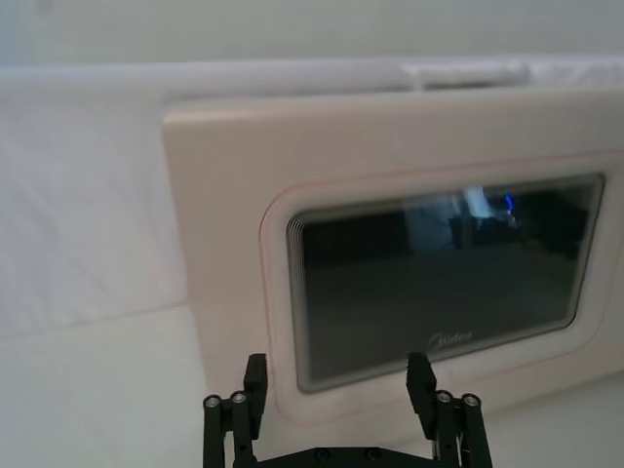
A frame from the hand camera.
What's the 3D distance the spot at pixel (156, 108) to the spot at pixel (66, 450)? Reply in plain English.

The real-world distance between the spot at pixel (156, 108) and the spot at pixel (66, 450) is approximately 33.8 centimeters.

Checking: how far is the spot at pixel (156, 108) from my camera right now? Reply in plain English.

In camera coordinates, the spot at pixel (156, 108) has a depth of 42.7 centimeters.

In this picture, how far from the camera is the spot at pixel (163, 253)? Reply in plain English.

Measured from the camera, the spot at pixel (163, 253) is 48.8 centimeters away.

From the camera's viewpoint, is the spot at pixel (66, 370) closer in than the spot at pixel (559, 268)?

Nope.

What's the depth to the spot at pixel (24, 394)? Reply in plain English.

The spot at pixel (24, 394) appears at a camera distance of 37.6 centimeters.

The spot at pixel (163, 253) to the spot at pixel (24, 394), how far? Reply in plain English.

The vector from the spot at pixel (163, 253) to the spot at pixel (24, 394) has a length of 19.7 centimeters.

